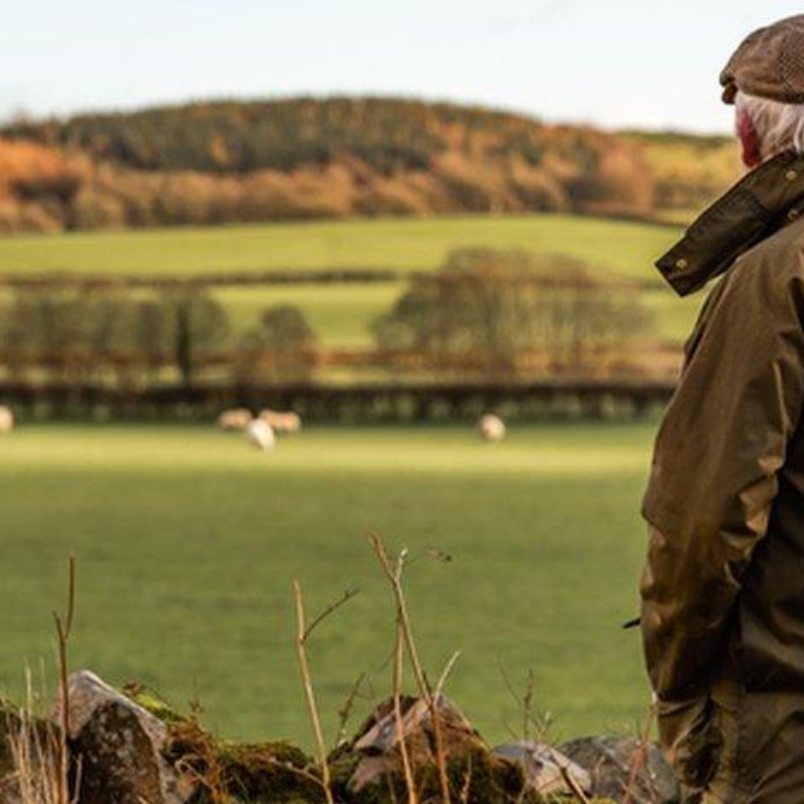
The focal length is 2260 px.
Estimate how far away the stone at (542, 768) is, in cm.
464.5
